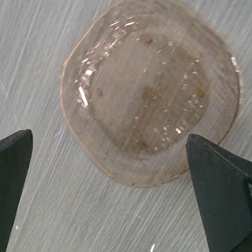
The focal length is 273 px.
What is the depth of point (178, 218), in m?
0.226
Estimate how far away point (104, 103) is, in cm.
25.5
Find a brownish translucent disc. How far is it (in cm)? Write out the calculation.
Position in the image: (151, 89)
Edges: (82, 147), (213, 31)
Span in the image = √((213 - 82)² + (147 - 31)²) = 175 px
True span ≈ 15.6 cm
Depth = focal length × true span / span in the image = 273 × 15.6 / 175 = 24.3 cm
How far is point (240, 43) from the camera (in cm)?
19.9
